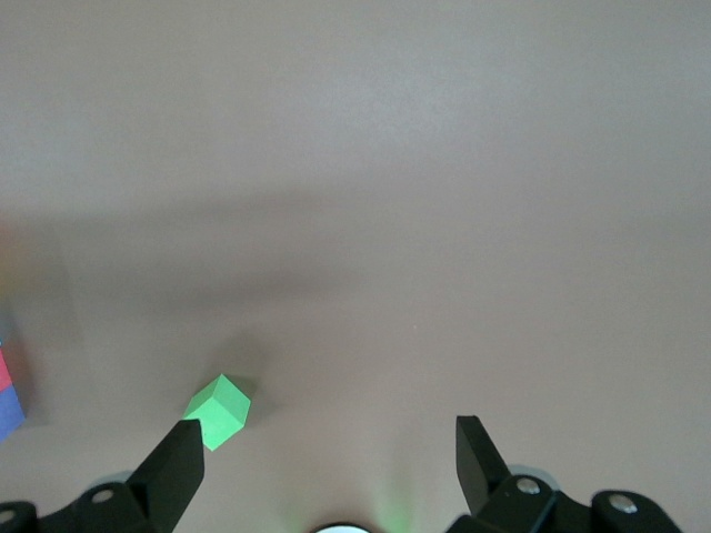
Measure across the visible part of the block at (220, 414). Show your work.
True span ~ 7.7 cm
Edge pixels: (201, 390), (235, 432)
Span in the image = sqrt((235 - 201)**2 + (432 - 390)**2) = 54 px
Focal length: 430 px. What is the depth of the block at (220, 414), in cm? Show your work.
Depth = focal length * true span / span in the image = 430 * 7.7 / 54 = 61.3 cm
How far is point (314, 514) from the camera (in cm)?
69.8
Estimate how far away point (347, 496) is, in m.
0.69
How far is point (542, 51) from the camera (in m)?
0.52
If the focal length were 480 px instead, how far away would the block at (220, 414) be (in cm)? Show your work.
Depth = focal length * true span / span in the image = 480 * 7.7 / 54 = 68.4 cm
